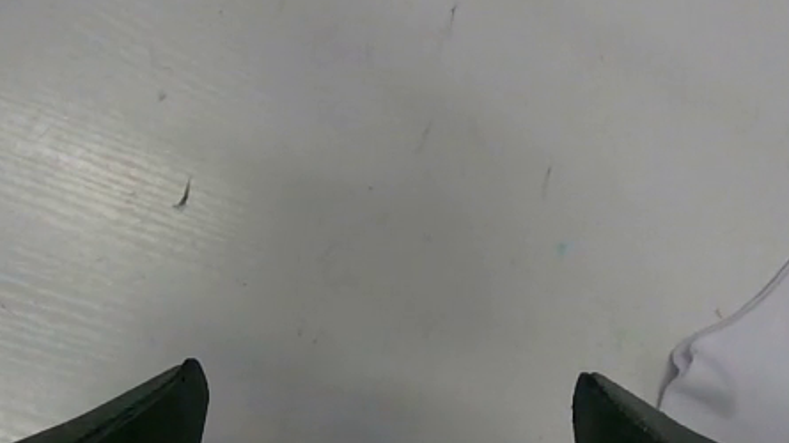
(1) Should the jaws be shifted right to match up with the white sock at (750,376)? Yes or no?
Solution: Yes.
(2) How far does the camera sit from the white sock at (750,376) in cm? Leave out the unit.
Solution: 38.1
